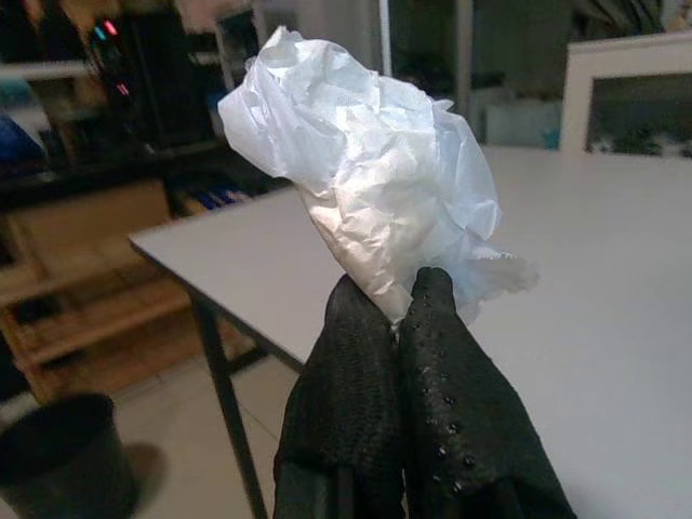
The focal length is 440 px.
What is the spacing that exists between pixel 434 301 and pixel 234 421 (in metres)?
0.735

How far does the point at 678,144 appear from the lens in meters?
1.007

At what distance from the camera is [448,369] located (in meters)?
0.063

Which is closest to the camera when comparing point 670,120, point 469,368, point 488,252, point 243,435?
point 469,368

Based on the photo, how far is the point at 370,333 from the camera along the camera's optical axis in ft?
0.240

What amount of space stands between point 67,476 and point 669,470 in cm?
98.3

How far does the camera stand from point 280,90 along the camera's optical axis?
3.62 inches

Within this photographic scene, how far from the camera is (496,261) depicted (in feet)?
0.370

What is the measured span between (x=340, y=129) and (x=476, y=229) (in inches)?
1.60

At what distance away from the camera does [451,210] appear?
97 millimetres

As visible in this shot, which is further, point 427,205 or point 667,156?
point 667,156

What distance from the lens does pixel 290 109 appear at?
0.300ft

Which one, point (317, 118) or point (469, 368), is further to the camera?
point (317, 118)

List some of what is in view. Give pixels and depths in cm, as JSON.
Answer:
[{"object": "crumpled white paper wad", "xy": [367, 185], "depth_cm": 8.7}]

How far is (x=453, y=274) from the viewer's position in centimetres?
10.0

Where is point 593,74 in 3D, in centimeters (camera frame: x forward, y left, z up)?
(103.8, -59.2, 44.4)

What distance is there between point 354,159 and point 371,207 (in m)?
0.011

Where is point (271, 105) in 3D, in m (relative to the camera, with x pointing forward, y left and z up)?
(0.093, 0.016, 0.033)
